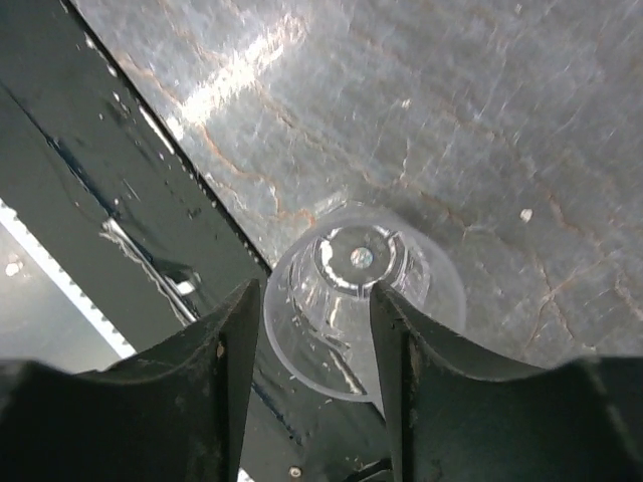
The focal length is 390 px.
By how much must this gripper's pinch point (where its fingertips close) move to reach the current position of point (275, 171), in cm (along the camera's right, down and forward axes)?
(-2.4, -6.1, 8.9)

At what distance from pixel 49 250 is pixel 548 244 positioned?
320 mm

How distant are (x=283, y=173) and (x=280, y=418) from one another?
0.578ft

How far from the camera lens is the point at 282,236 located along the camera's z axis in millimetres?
249

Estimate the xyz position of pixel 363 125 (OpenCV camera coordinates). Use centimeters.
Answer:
(2.5, -6.7, 22.7)

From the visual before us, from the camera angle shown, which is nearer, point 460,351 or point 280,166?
point 460,351

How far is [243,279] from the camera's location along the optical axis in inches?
10.14

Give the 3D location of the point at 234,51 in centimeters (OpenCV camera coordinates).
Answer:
(-4.8, -10.8, 22.1)

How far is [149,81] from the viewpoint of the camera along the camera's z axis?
0.229m

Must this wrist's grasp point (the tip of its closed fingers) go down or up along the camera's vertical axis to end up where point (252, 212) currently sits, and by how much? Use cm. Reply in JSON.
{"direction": "up", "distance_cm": 3.6}

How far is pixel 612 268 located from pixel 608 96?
0.102 metres

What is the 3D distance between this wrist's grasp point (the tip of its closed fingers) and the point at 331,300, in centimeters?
11.0

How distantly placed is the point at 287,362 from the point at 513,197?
0.180 meters

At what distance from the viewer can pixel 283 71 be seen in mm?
222

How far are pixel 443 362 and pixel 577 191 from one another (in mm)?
207

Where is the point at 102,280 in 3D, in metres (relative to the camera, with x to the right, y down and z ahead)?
(-0.146, 0.026, 0.262)

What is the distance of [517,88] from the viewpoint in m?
0.216

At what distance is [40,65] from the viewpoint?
22.8 cm

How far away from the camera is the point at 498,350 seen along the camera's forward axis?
26.0 centimetres

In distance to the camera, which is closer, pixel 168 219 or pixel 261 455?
pixel 168 219

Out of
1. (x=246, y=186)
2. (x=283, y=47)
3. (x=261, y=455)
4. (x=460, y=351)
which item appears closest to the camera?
(x=460, y=351)

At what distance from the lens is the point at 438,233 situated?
24.1 cm

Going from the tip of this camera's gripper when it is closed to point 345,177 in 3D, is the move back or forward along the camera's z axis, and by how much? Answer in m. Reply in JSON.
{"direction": "forward", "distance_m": 0.086}

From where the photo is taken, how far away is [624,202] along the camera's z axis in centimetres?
22.8

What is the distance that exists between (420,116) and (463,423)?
7.73 inches

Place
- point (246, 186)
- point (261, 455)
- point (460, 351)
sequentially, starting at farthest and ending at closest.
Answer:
point (261, 455)
point (246, 186)
point (460, 351)

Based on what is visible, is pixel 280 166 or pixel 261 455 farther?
pixel 261 455
